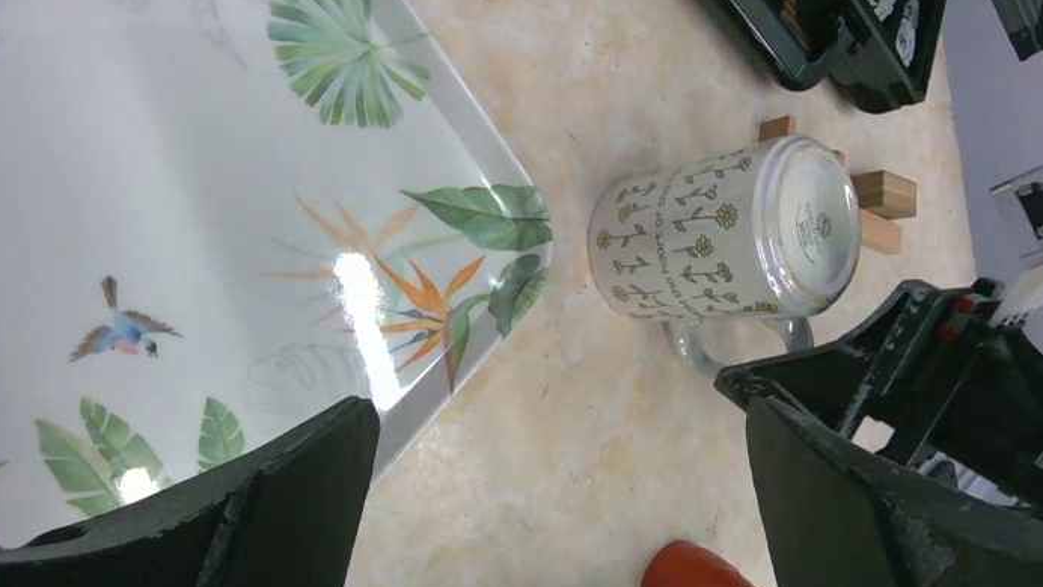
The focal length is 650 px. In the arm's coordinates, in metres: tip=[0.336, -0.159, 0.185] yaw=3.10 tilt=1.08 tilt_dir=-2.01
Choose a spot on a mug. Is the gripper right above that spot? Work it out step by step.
Mug: at (724, 236)
Where the gripper would land: (332, 399)
Error right in the picture ~ 0.147 m
Error up in the picture ~ 0.076 m
Picture right, in the arm's axes = (cos(yaw), sin(yaw)) = (cos(3.10), sin(3.10)) = (-0.999, 0.042)
Picture up, in the arm's axes = (-sin(yaw), cos(yaw)) = (-0.042, -0.999)
Move = error right * picture right + error up * picture up = 0.147 * (-0.999, 0.042) + 0.076 * (-0.042, -0.999) = (-0.150, -0.070) m
Target = tip + move = (0.336, -0.159) + (-0.150, -0.070) = (0.186, -0.229) m
Length of the move = sqrt((-0.150)**2 + (-0.070)**2) = 0.166 m
Lined up (within 0.02 m)? 0.166 >= 0.02, so no
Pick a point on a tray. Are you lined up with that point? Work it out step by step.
Tray: at (213, 157)
Where the gripper would land: (332, 399)
Error right in the picture ~ -0.052 m
Error up in the picture ~ 0.094 m
Picture right, in the arm's axes = (cos(yaw), sin(yaw)) = (cos(3.10), sin(3.10)) = (-0.999, 0.042)
Picture up, in the arm's axes = (-sin(yaw), cos(yaw)) = (-0.042, -0.999)
Move = error right * picture right + error up * picture up = -0.052 * (-0.999, 0.042) + 0.094 * (-0.042, -0.999) = (0.048, -0.096) m
Target = tip + move = (0.336, -0.159) + (0.048, -0.096) = (0.384, -0.255) m
Length of the move = sqrt(0.048**2 + (-0.096)**2) = 0.107 m
Lined up (within 0.02 m)? 0.107 >= 0.02, so no
